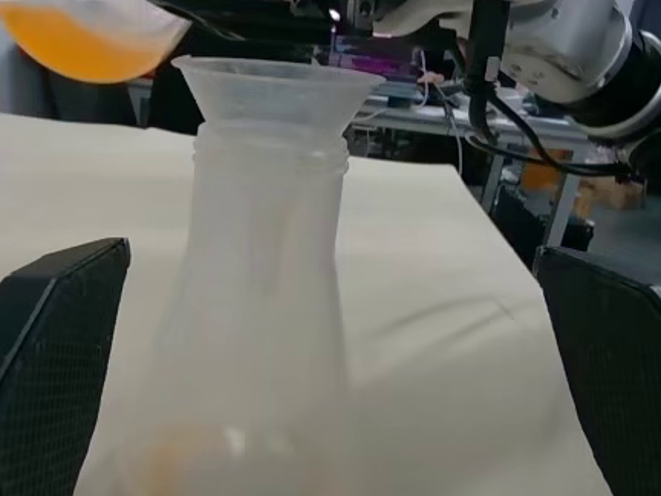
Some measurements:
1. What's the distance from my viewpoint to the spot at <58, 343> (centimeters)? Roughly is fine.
7 centimetres
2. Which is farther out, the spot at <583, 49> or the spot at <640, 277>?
The spot at <583, 49>
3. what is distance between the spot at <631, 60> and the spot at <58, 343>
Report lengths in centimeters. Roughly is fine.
33 centimetres
